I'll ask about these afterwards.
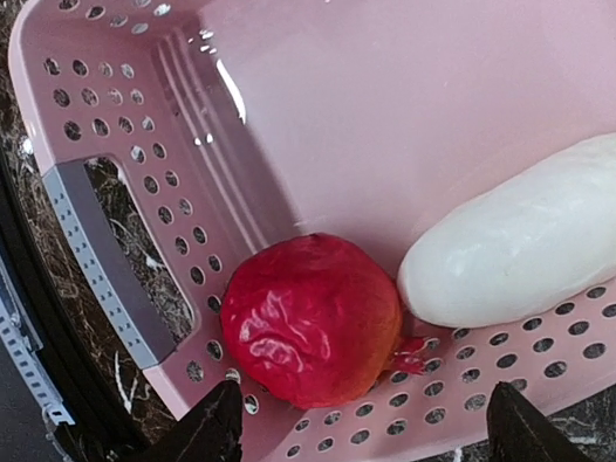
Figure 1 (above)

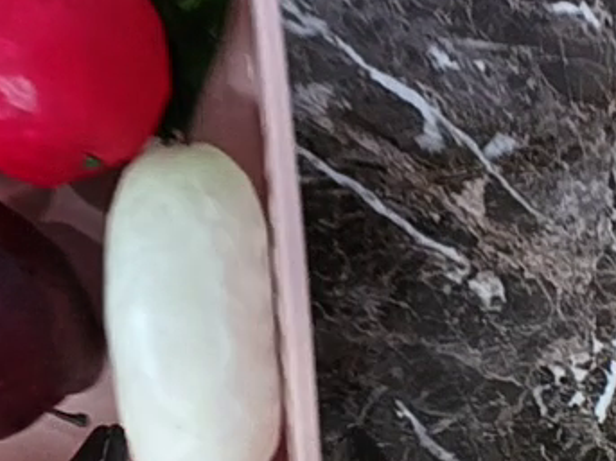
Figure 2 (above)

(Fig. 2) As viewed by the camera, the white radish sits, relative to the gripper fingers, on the left.
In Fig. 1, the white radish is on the right.
